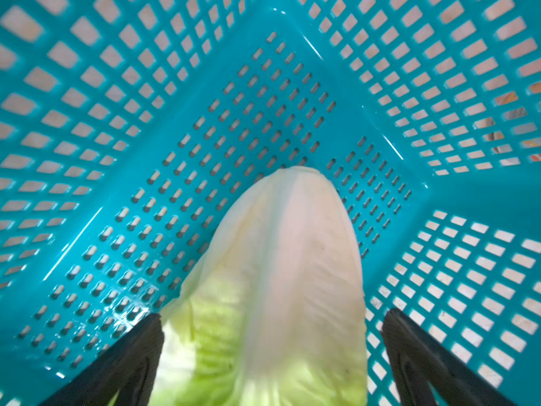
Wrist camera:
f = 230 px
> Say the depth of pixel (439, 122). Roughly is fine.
Approx. 15 centimeters.
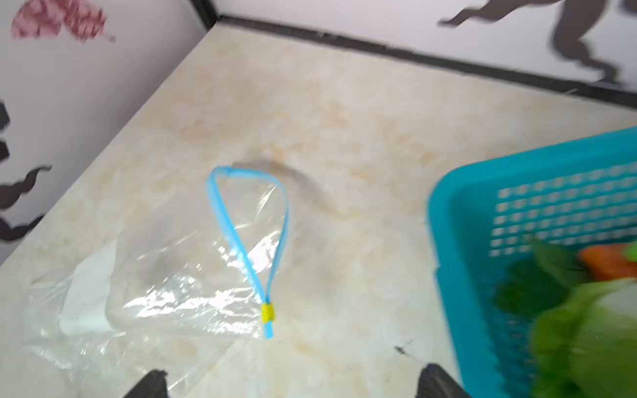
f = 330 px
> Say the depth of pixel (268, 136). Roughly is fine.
Approx. 44 centimeters.
